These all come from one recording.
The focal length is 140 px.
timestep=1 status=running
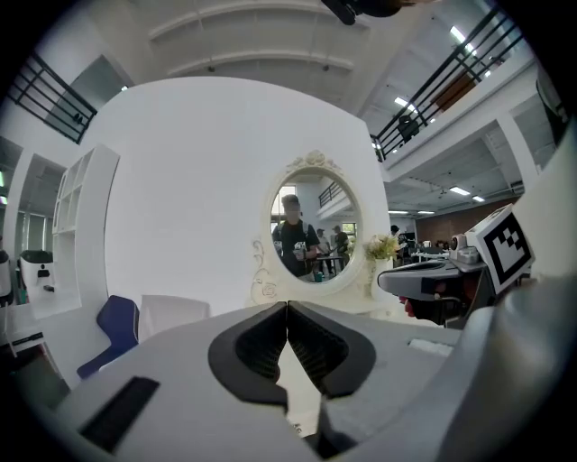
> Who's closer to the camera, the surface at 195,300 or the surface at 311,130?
The surface at 195,300 is closest.
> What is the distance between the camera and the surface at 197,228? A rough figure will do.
Around 599 mm.
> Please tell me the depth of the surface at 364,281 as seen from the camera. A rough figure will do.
Roughly 605 mm.
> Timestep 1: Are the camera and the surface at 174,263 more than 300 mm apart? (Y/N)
Y
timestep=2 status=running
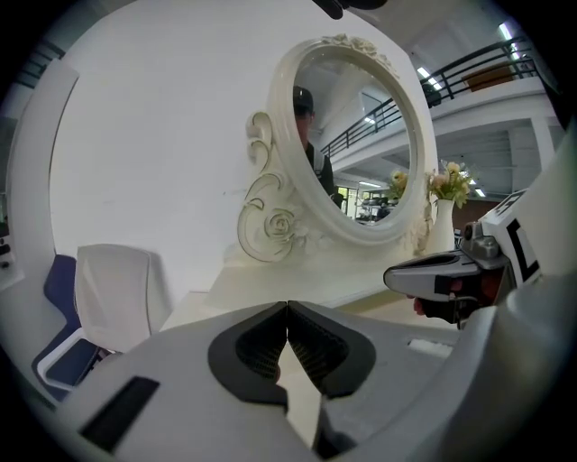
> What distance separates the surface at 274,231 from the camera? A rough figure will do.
Around 257 mm.
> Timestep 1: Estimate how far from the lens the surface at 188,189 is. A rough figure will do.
609 mm.
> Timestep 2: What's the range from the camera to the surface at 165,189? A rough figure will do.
250 mm, roughly.
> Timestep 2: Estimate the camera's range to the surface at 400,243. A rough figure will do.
I'd say 348 mm.
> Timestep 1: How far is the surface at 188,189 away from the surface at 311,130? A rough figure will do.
Looks like 759 mm.
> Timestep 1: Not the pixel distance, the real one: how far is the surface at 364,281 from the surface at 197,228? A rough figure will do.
They're about 865 mm apart.
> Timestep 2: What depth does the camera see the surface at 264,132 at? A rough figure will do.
Estimated at 227 mm.
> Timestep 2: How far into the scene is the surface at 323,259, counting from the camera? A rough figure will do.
I'd estimate 308 mm.
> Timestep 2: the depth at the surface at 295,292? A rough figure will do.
I'd estimate 204 mm.
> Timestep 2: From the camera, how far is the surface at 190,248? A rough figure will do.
Looks like 287 mm.
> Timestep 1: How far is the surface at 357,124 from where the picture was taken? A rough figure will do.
Maybe 764 mm.
